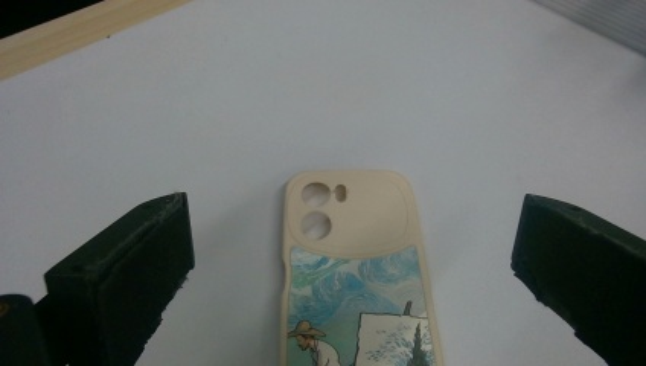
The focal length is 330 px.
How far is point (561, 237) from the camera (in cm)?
7.4
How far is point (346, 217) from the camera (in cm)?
20.6
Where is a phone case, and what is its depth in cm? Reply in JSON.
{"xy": [354, 267], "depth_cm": 19.0}
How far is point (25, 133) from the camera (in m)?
0.244
